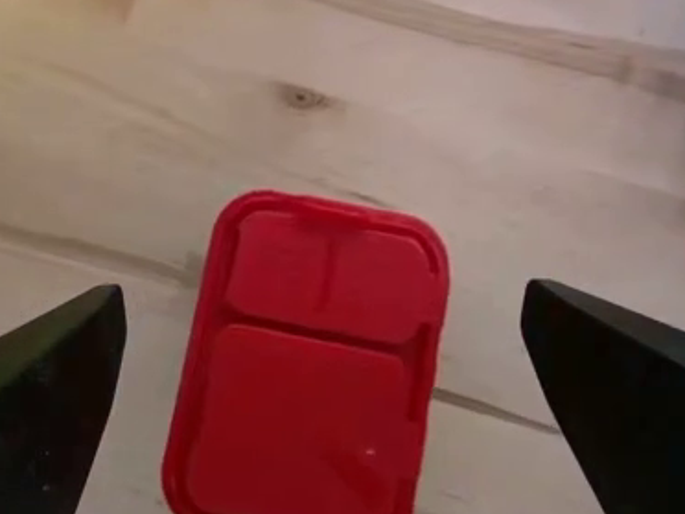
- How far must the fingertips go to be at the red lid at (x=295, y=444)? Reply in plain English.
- Roughly 2.5 cm.
